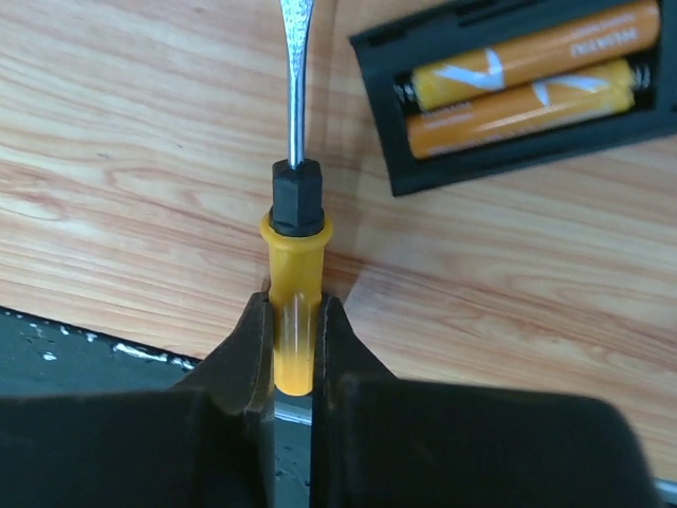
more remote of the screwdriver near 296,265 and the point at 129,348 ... point at 129,348
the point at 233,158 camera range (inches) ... 4.7
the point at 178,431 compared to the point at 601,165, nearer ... point at 178,431
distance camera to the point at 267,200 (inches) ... 5.0
